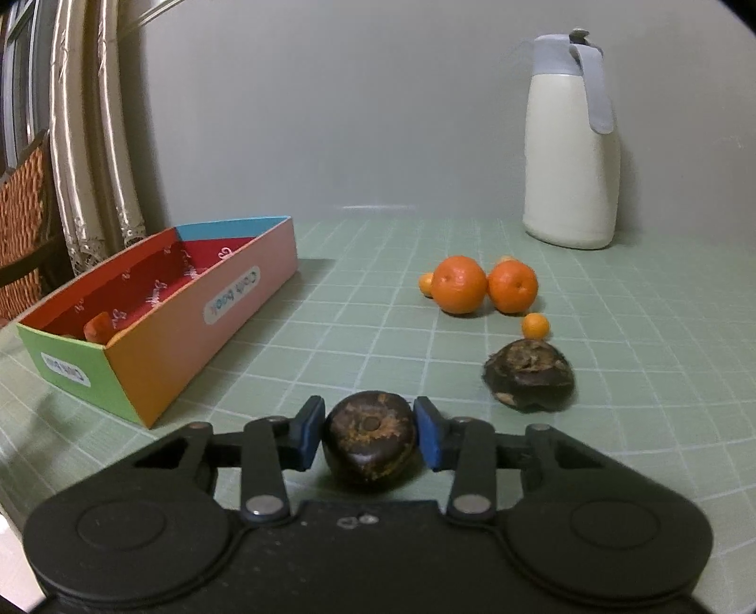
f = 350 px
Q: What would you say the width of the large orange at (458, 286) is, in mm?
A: Approx. 41 mm
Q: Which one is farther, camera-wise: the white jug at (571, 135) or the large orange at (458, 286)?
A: The white jug
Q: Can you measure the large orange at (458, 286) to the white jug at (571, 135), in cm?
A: Approx. 25.5 cm
